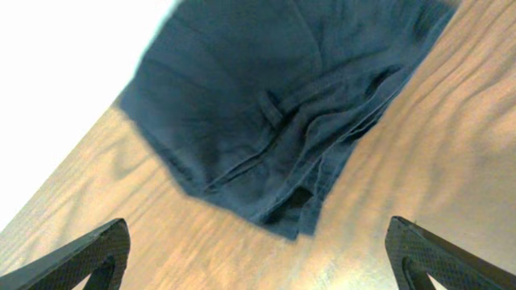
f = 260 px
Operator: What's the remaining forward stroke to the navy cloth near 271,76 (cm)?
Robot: 19.9 cm.
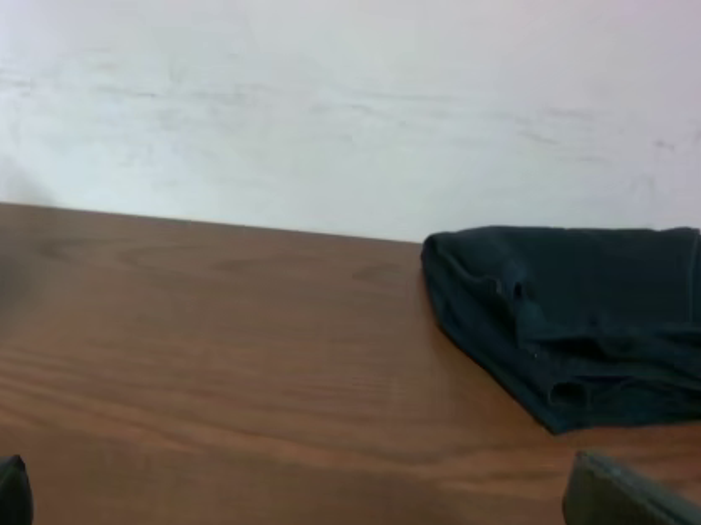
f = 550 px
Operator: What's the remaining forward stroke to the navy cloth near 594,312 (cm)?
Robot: 31.9 cm.
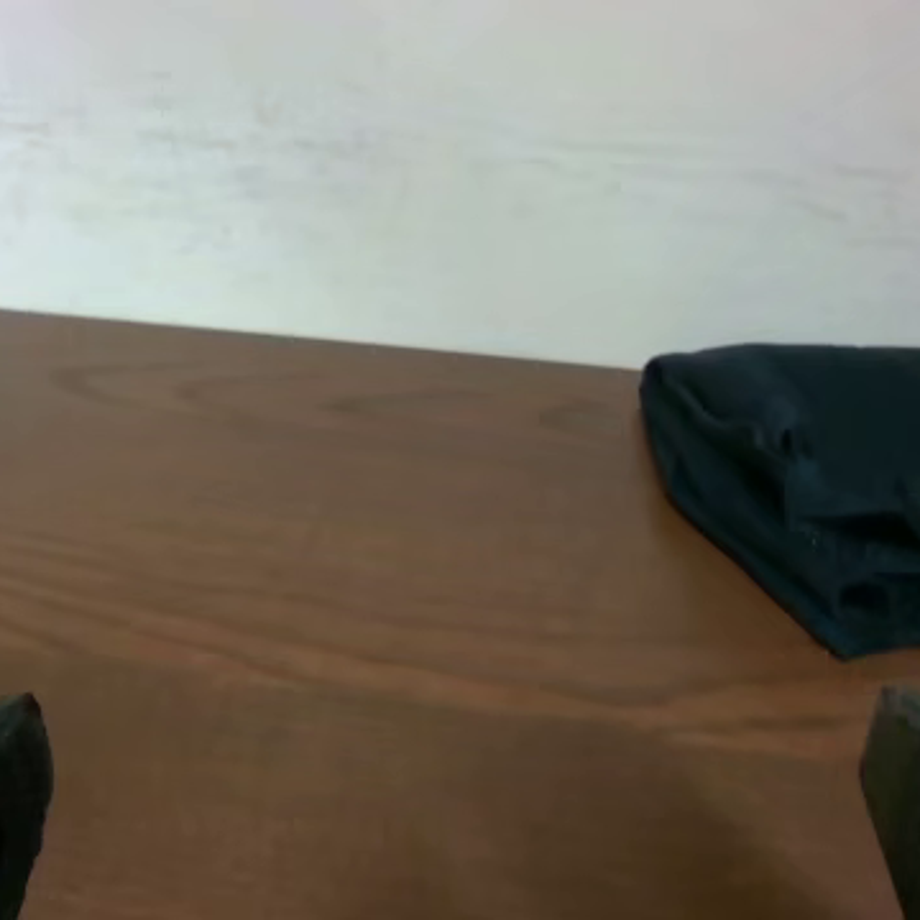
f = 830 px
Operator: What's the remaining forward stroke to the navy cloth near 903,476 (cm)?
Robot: 32.0 cm.
